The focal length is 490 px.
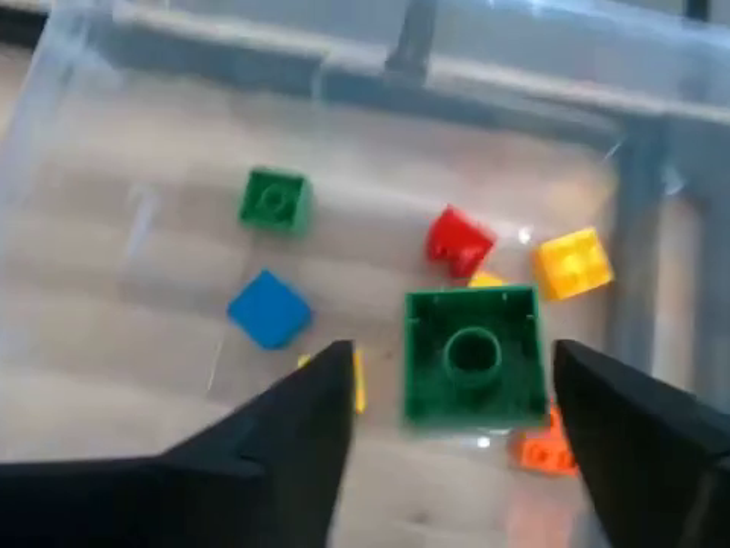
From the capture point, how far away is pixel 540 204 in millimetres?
292

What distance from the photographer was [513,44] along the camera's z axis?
0.305 meters

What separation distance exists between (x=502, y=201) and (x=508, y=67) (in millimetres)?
86

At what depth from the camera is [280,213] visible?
27.5 centimetres

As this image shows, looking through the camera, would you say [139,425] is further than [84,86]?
No

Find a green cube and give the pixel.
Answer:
(473,353)

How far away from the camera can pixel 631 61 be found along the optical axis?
298 mm

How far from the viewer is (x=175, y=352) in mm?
287

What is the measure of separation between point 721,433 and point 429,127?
0.269 metres

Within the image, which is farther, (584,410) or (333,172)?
(333,172)

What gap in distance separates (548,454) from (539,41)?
0.816ft

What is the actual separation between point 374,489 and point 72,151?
266 millimetres

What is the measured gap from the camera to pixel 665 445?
0.063 metres

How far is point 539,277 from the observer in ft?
0.910

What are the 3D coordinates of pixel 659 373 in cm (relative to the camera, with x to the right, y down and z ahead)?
(16.8, 5.7, 26.5)

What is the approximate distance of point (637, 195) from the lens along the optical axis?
0.288 m

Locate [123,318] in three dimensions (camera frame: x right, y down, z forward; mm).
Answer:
(-135, 25, 292)

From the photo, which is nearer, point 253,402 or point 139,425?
point 253,402
